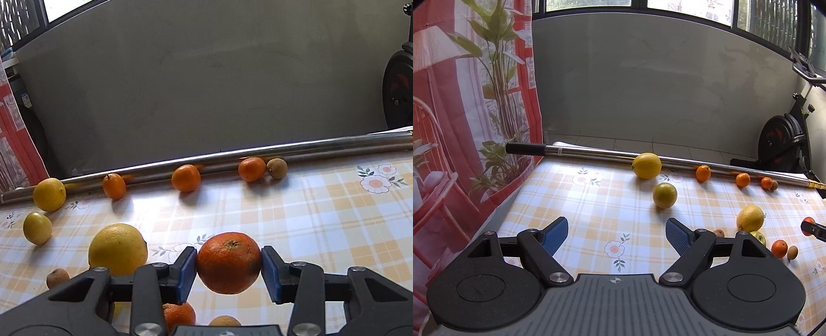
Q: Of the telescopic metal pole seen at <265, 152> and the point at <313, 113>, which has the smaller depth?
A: telescopic metal pole seen at <265, 152>
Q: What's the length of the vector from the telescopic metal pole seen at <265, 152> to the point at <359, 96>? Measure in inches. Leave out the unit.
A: 44.1
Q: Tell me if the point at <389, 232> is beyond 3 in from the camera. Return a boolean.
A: True
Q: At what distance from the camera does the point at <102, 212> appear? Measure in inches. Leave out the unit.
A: 14.3
